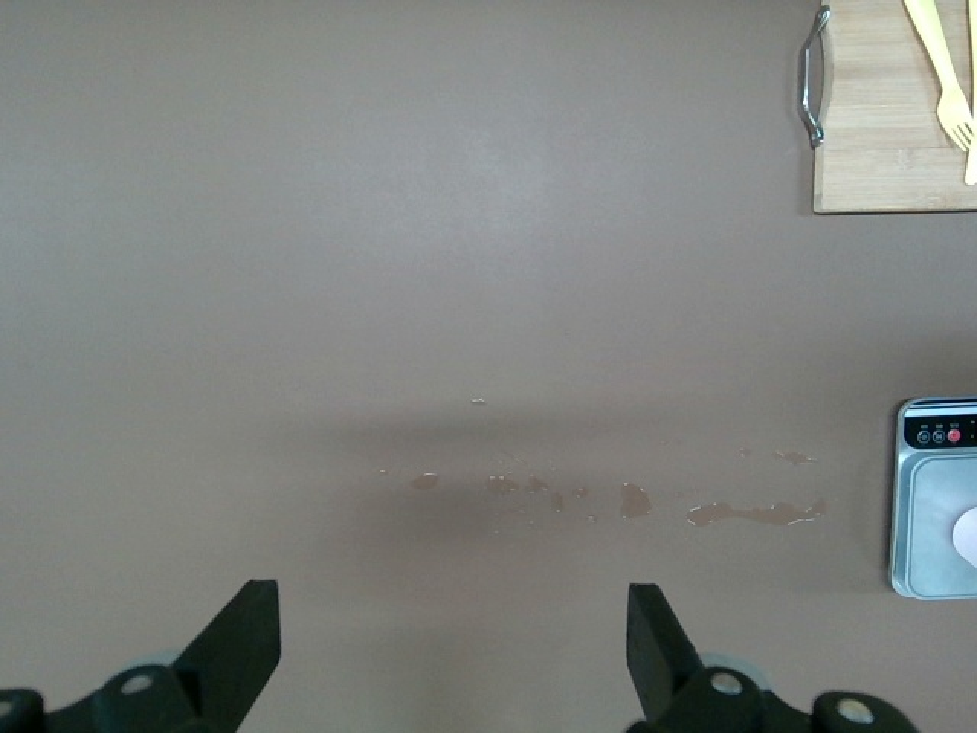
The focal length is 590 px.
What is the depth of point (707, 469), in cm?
58.4
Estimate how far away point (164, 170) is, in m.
0.54
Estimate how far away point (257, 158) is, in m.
0.54
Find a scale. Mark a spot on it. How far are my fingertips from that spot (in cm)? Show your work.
Where the fingertips would meet: at (456, 596), depth ≈ 16.4 cm
Scale: at (935, 503), depth ≈ 55.5 cm
Ahead = object depth - fingertip depth = 55.5 - 16.4 = 39.1 cm
Right of the fingertips ≈ 42.9 cm
Down from the fingertips ≈ 6.1 cm
Straight-line distance = sqrt(ahead^2 + right^2 + down^2) = sqrt(39.1^2 + 42.9^2 + 6.1^2) = 58.4 cm
